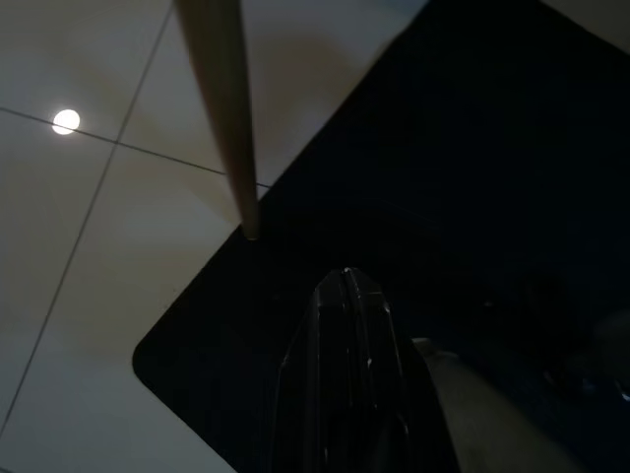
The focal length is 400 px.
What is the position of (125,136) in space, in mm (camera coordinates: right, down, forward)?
(-336, -175, 698)

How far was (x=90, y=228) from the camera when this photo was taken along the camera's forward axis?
2.195 feet

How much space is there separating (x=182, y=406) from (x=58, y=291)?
28.8 centimetres

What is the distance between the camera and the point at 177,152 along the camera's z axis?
0.682 meters

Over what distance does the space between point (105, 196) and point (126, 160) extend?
73 mm

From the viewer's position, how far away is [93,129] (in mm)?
713

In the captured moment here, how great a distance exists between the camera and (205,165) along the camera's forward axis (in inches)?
26.48

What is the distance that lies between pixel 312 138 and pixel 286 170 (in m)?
0.073

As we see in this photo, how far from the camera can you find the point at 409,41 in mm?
721

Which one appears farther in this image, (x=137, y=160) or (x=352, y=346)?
(x=137, y=160)

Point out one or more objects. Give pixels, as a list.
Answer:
- table leg [221, 109]

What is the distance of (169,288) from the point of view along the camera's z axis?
0.638 m

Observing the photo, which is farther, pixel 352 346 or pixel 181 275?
pixel 181 275

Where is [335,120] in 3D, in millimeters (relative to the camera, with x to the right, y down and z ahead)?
(38, -198, 683)

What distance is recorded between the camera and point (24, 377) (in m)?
0.632

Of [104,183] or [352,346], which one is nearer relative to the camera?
[352,346]

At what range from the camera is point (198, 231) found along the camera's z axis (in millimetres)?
652

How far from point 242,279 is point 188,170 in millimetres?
211
